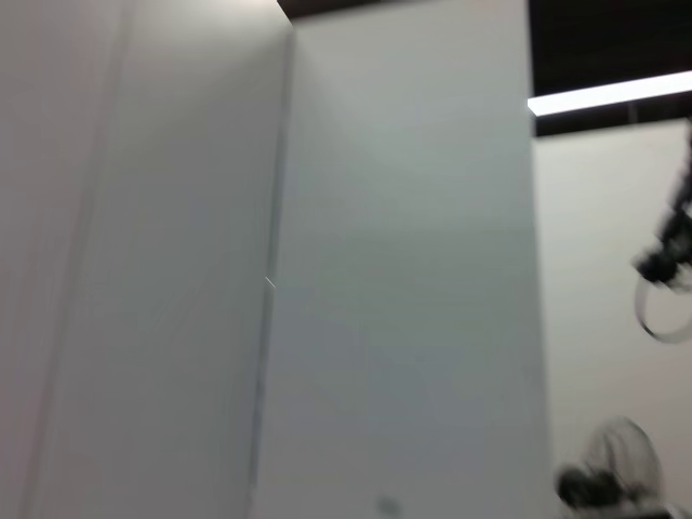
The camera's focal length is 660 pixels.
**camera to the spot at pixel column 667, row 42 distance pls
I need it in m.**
2.962 m

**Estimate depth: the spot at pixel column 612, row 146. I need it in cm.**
260.6 cm

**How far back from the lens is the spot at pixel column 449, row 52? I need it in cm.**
101.5 cm

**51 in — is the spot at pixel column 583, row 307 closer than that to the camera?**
No

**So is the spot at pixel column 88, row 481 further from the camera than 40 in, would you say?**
No

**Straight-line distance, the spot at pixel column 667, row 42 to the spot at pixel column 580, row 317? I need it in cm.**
143.6 cm

